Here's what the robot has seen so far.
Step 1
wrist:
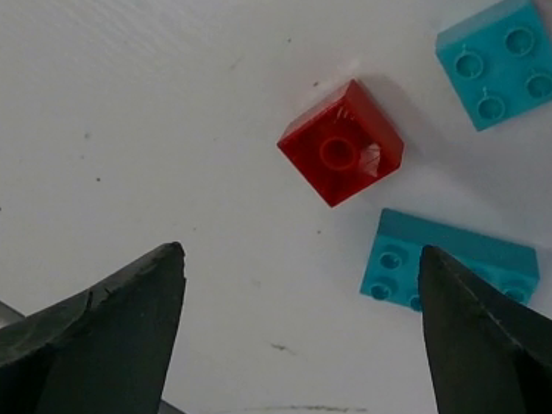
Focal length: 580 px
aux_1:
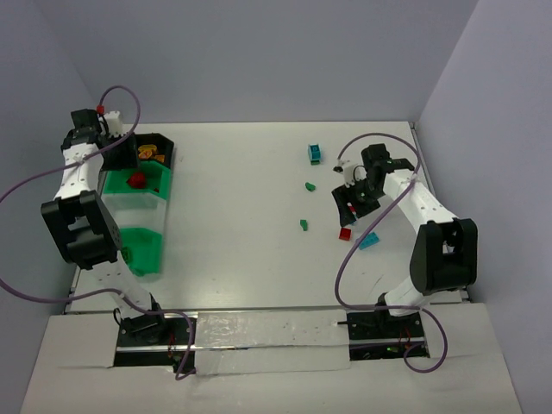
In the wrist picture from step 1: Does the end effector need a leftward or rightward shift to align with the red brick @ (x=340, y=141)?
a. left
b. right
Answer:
b. right
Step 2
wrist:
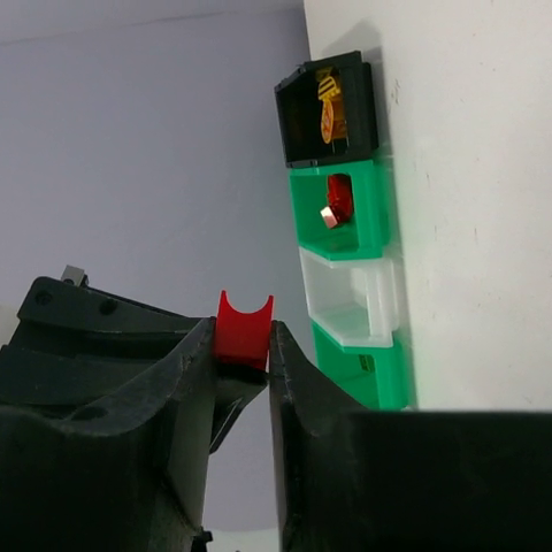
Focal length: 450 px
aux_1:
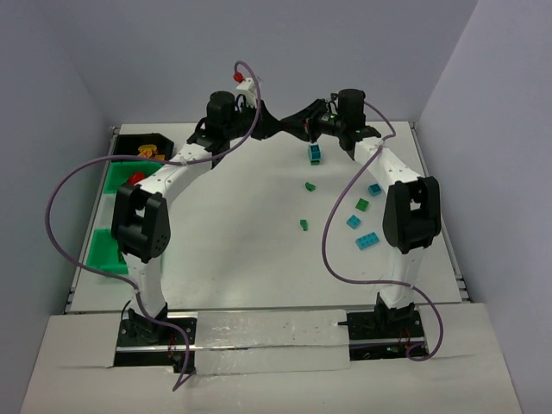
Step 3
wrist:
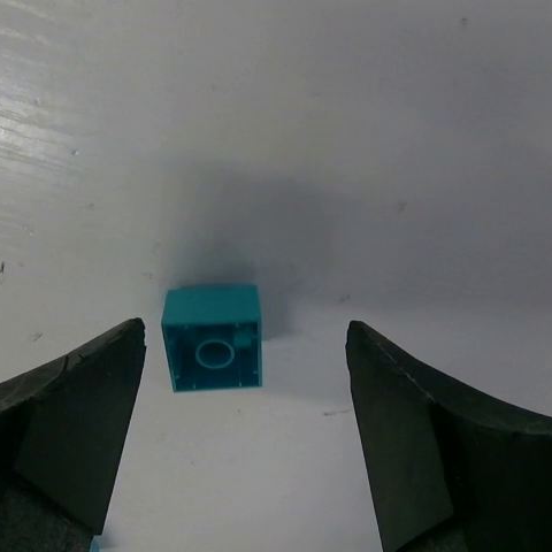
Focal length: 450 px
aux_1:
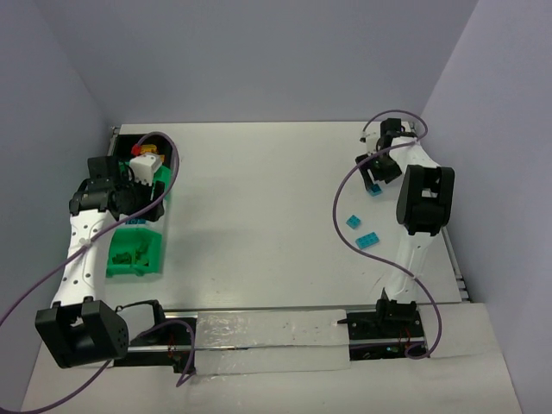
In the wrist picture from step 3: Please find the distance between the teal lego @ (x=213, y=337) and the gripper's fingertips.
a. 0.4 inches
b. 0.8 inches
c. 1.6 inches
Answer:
a. 0.4 inches
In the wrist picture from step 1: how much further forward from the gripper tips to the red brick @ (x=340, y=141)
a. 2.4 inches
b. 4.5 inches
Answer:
a. 2.4 inches
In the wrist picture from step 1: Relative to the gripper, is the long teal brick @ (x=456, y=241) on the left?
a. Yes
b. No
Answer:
b. No
